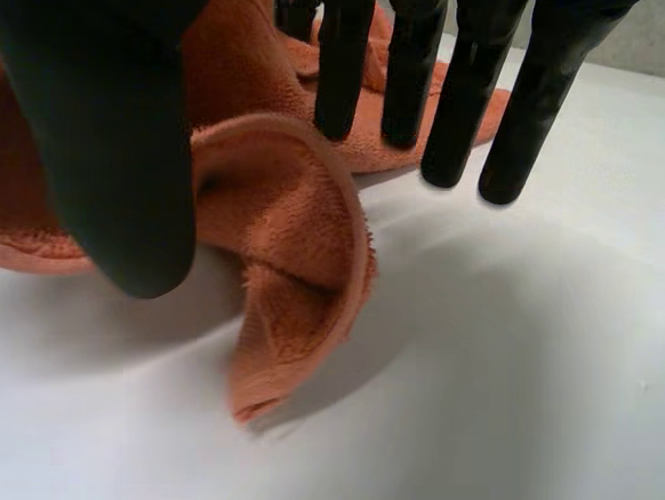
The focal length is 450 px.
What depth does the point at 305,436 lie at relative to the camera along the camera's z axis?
0.567 ft

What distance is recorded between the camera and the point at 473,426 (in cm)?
17.2

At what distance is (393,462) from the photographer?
0.536 feet

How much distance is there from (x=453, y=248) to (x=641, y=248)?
0.102m

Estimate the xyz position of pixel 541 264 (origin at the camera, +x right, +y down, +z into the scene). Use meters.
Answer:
(0.109, 0.008, 0.233)

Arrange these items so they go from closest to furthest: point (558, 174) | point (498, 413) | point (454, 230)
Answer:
1. point (498, 413)
2. point (454, 230)
3. point (558, 174)

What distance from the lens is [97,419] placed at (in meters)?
0.186

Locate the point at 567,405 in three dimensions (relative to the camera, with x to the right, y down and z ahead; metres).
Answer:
(0.093, 0.061, 0.176)

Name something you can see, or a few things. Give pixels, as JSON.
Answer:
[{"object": "towel", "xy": [291, 246]}]

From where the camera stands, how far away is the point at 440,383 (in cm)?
18.6

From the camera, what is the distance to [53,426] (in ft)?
0.607

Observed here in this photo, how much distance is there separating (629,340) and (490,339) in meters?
0.061

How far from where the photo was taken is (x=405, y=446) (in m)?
0.167

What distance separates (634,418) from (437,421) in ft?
0.247

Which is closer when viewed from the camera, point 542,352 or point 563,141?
point 542,352

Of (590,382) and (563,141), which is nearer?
(590,382)

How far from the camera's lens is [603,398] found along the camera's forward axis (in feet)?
0.580

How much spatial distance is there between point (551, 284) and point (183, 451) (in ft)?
0.602
